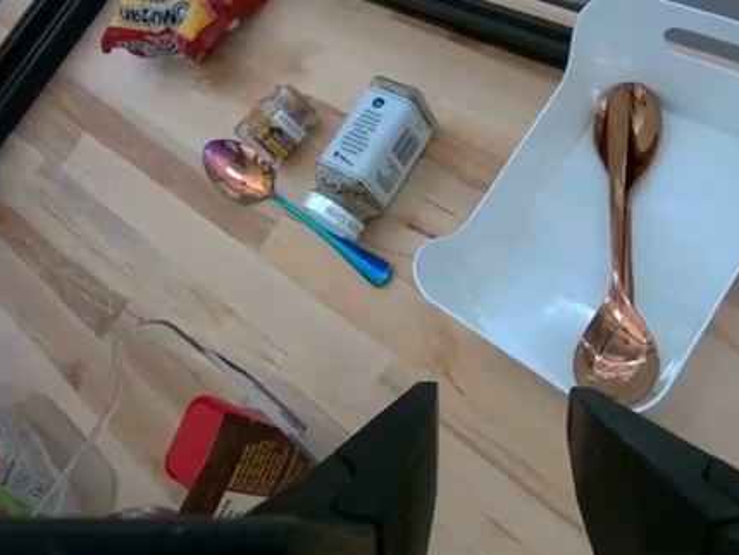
**Question:** What would a ruler say the spice jar at (386, 131) is, lengthwise? Use a full sentence.
**Answer:** Judging from the image, the spice jar at (386, 131) is about 11 cm long.

**Question:** I'm about to grab the spice jar at (386, 131). How wide is it? Use a full sentence.
**Answer:** Width-wise, the spice jar at (386, 131) comes in at 5 cm.

**Question:** If you measured from the camera, would the white tray at (512, 274) or the iridescent spoon at (243, 178) be closer? Use a full sentence.
**Answer:** From the camera's viewpoint, the closer of the white tray at (512, 274) and the iridescent spoon at (243, 178) is the white tray.

**Question:** What's the depth to the copper spoon at (615, 364)? Use a full sentence.
**Answer:** Along the camera's viewing axis, the copper spoon at (615, 364) is 26 cm out.

